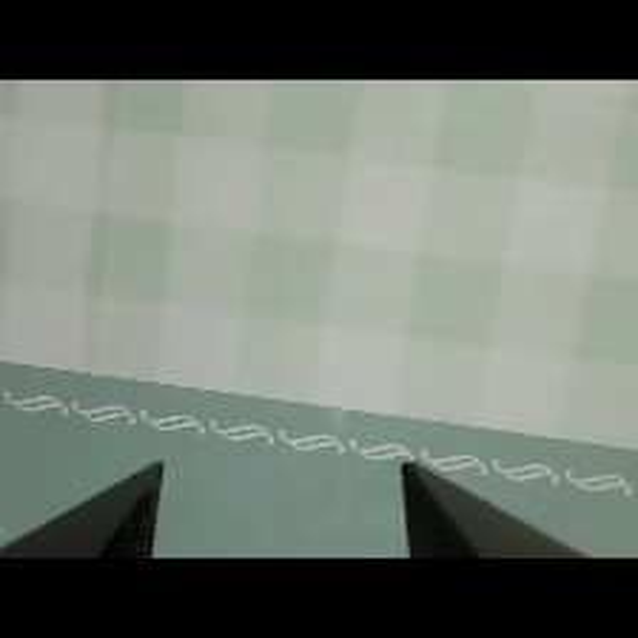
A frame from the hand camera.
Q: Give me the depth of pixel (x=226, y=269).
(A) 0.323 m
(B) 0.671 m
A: A
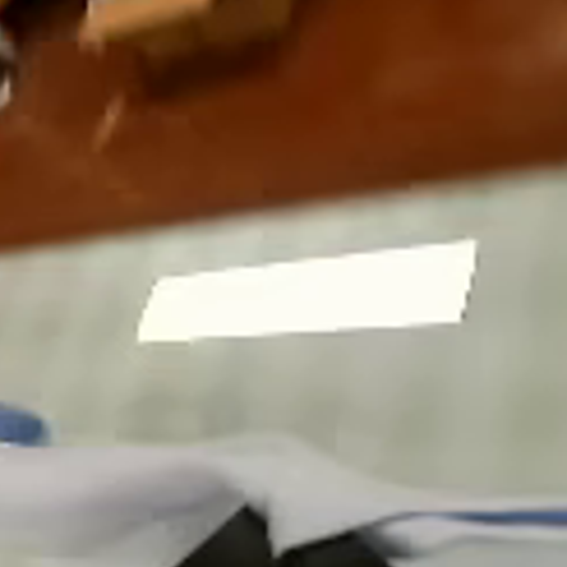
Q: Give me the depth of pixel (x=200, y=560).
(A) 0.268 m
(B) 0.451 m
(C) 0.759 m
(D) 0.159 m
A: D
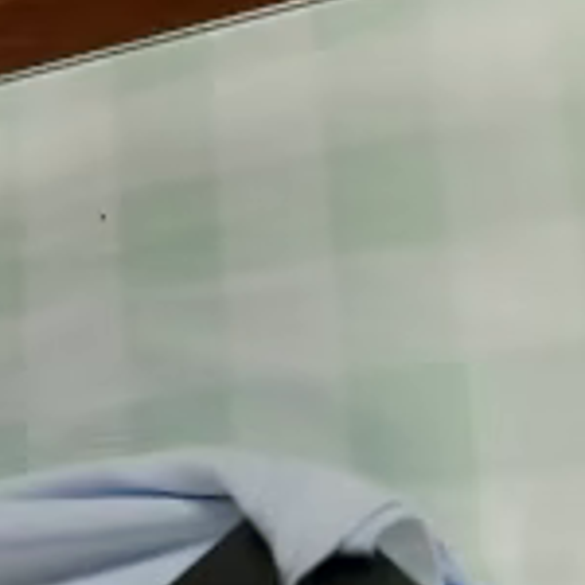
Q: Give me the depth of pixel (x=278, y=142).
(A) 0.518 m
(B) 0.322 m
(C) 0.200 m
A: B
